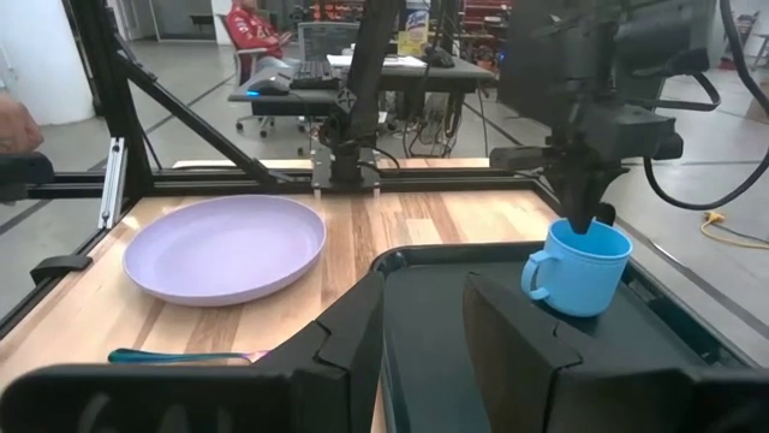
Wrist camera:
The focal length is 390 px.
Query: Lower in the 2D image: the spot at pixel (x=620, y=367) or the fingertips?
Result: the spot at pixel (x=620, y=367)
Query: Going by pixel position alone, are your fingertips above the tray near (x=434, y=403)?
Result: yes
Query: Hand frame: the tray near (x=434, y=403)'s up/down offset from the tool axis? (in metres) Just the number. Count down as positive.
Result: 0.218
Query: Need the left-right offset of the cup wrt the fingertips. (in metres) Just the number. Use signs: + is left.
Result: -0.189
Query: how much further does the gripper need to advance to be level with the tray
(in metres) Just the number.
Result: 0.169
